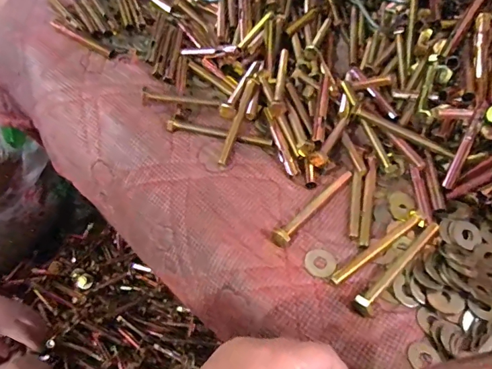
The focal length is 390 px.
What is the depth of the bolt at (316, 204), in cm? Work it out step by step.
Edge pixels: (275, 244), (349, 170)
Real size ≈ 9.2 cm
Apparent size = √((349 - 275)² + (244 - 170)²) = 105 px
Depth = focal length × real size / apparent size = 390 × 9.2 / 105 = 34.2 cm
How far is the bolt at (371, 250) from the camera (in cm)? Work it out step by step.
Edge pixels: (332, 282), (420, 215)
Real size ≈ 9.2 cm
Apparent size = √((420 - 332)² + (282 - 215)²) = 111 px
Depth = focal length × real size / apparent size = 390 × 9.2 / 111 = 32.3 cm
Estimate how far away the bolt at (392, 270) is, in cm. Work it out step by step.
Edge pixels: (433, 222), (358, 311)
Real size ≈ 9.4 cm
Apparent size = √((433 - 358)² + (311 - 222)²) = 116 px
Depth = focal length × real size / apparent size = 390 × 9.4 / 116 = 31.6 cm
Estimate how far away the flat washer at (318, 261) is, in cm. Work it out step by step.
Edge pixels: (303, 263), (337, 263)
Real size ≈ 2.7 cm
Apparent size = 337 - 303 = 34 px
Depth = focal length × real size / apparent size = 390 × 2.7 / 34 = 31.0 cm
